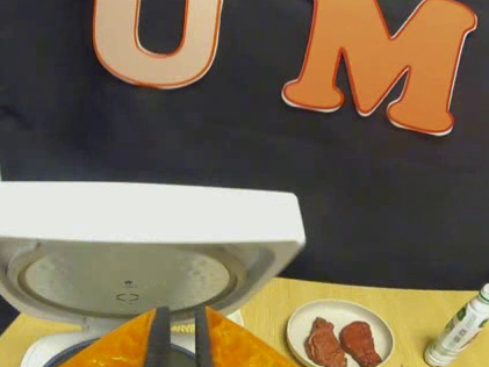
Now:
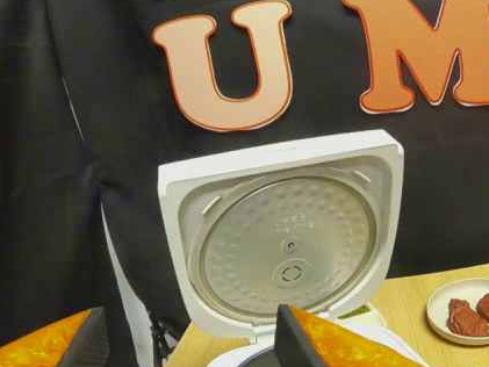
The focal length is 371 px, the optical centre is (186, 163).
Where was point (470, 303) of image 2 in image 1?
[335, 327]
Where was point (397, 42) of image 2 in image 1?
[345, 40]
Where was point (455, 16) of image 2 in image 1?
[420, 32]
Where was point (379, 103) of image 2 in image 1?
[302, 97]
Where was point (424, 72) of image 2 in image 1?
[362, 79]
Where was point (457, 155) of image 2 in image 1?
[369, 171]
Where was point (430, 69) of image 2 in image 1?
[370, 77]
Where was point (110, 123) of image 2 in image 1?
[21, 54]
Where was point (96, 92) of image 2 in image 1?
[15, 19]
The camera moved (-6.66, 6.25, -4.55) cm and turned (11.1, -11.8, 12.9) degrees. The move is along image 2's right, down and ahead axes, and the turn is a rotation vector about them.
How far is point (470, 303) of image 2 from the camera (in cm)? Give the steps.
Match in image 1: (335, 327)
Lens distortion: too large to triangulate
Depth: about 48.3 cm
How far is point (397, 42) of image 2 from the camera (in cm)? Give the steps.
Match in image 1: (345, 40)
Lens distortion: too large to triangulate
Depth: about 63.7 cm
